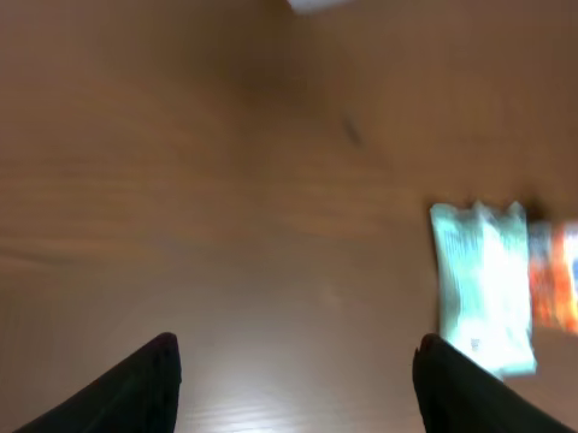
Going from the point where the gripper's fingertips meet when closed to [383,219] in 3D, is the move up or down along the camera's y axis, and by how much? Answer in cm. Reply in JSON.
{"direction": "up", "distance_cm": 3.1}

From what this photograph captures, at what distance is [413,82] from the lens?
1.141ft

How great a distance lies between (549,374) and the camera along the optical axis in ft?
1.111

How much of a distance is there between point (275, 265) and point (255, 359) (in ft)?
0.250

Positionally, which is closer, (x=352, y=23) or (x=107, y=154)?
(x=107, y=154)

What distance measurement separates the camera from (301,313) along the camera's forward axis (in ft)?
1.048

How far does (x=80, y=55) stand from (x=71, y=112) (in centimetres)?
4.8

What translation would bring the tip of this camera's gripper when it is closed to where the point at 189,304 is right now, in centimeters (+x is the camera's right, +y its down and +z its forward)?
(-7.9, 3.6, 21.5)

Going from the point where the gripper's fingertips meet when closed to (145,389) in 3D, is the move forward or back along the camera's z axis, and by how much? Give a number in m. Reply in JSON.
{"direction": "back", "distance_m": 0.018}

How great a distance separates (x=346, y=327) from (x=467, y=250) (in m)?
0.118

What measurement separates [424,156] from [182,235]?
217 mm

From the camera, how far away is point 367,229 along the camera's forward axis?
33.2 centimetres

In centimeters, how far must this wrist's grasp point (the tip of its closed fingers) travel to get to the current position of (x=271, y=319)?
22.7

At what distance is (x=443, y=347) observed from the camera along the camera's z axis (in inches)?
3.26

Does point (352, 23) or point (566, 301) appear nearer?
point (566, 301)

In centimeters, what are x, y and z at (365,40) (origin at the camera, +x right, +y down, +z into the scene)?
(6.8, -15.7, 34.6)

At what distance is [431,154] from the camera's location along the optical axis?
1.128 feet

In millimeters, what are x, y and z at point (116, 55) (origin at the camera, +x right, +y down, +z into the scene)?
(-142, -132, 321)

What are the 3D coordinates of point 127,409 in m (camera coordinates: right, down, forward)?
(-0.029, 0.034, 0.069)

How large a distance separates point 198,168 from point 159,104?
0.205 ft

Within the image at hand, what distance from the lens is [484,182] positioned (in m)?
0.347

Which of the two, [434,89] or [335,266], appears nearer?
[335,266]

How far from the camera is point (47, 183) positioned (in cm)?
30.7

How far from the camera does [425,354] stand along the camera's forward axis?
0.088 m
